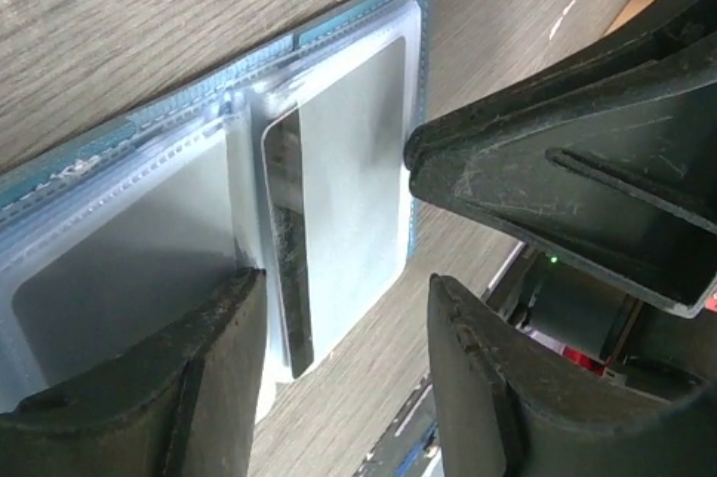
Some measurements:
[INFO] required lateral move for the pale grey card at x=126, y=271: left
